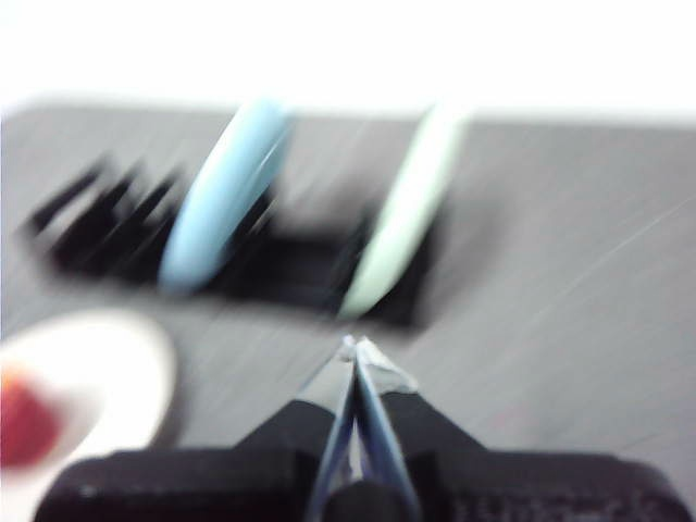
Find the depth of the spot at (x=413, y=197). Measure in centimetres. Roughly 32.0 cm
Distance of the spot at (x=146, y=392) relative to the spot at (x=413, y=197)? Measure in centimetres. Roughly 25.9 cm
So how far is the spot at (x=46, y=418) from the spot at (x=131, y=427)? Measure in centimetres. Roughly 5.7 cm
